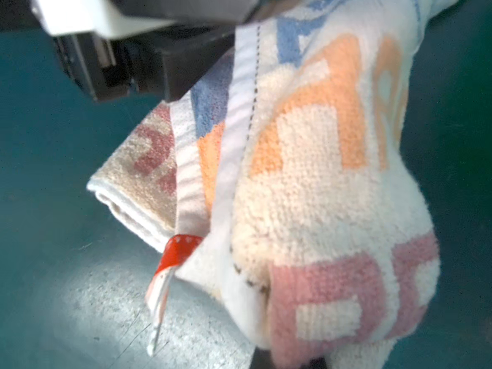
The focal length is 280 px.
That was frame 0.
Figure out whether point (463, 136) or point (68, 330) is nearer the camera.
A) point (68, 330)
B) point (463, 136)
B

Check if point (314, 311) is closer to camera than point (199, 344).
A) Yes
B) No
A

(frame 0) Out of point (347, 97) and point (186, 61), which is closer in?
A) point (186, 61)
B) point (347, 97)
B

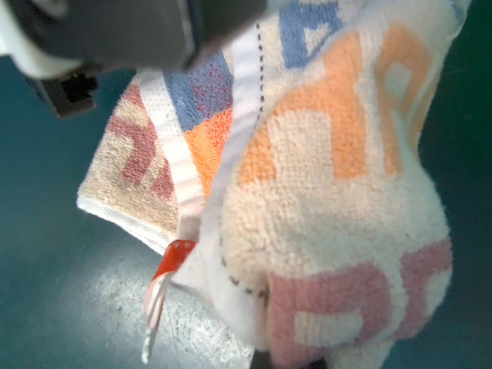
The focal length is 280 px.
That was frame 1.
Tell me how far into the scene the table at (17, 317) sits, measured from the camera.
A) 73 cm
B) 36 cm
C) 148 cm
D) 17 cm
D

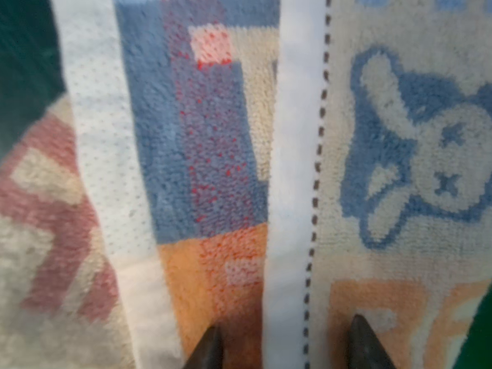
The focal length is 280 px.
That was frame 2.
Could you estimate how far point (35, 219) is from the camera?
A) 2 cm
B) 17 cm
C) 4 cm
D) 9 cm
D

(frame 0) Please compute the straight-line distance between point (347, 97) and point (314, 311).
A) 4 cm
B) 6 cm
B

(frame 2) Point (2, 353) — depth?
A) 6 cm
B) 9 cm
B

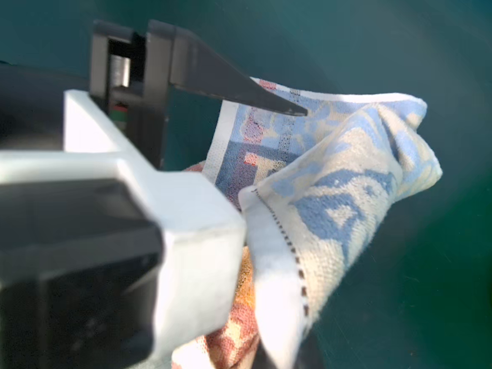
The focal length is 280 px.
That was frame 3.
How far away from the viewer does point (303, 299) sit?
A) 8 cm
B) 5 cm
A

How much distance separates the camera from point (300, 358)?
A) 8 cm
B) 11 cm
A

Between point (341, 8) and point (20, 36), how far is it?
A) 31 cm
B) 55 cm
A

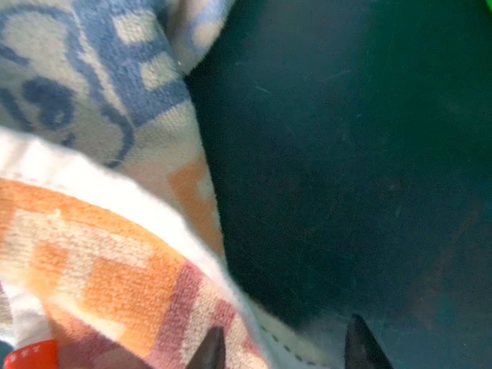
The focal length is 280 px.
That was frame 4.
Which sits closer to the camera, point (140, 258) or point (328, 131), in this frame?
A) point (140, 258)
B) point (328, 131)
A

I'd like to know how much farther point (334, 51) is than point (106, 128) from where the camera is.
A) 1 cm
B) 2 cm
B

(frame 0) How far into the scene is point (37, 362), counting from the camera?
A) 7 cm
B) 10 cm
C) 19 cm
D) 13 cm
C

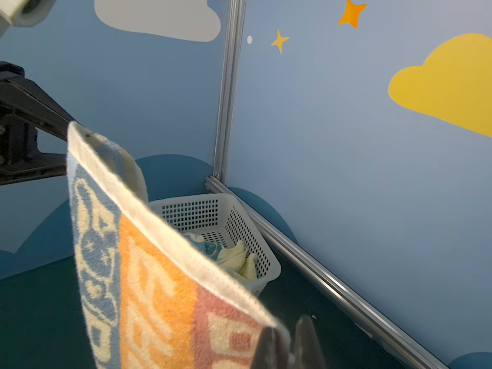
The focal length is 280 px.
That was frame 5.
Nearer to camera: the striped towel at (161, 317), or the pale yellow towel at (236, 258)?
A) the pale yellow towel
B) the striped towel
B

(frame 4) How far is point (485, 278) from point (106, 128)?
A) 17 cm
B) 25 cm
A

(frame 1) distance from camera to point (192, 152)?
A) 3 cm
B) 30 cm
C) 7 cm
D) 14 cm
D

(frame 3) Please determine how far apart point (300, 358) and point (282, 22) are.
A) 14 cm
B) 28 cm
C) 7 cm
B

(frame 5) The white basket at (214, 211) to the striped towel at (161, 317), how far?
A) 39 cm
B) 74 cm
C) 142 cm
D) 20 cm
B

